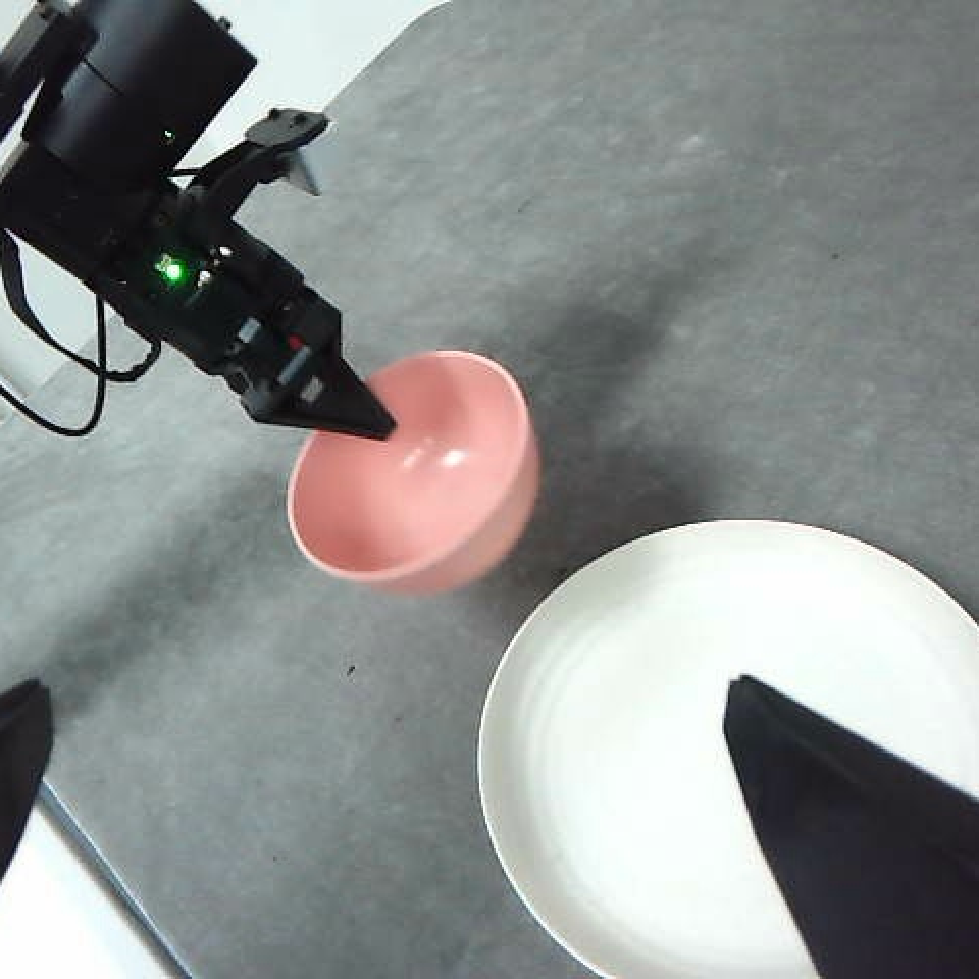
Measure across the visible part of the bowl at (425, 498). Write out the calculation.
Actual span ≈ 11.9 cm
Edges: (329, 572), (520, 388)
Apparent span = sqrt((520 - 329)^2 + (572 - 388)^2) = 265 px
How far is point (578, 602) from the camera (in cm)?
42.4
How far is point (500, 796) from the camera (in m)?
0.388
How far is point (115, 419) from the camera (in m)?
0.740
